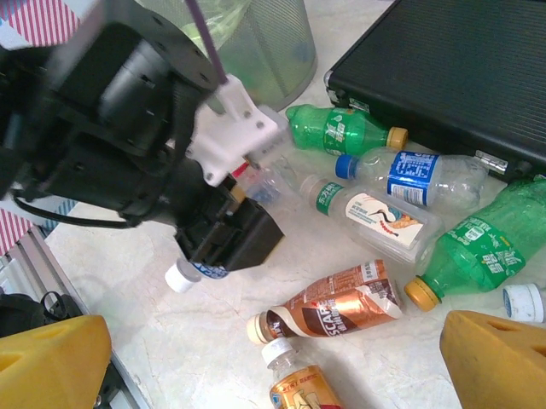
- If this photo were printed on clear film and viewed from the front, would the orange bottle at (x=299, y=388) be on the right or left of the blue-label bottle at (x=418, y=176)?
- left
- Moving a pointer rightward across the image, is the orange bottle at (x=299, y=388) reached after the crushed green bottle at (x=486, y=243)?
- no
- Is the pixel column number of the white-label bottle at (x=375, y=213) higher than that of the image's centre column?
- yes
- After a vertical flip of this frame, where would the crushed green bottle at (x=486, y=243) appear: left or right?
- right
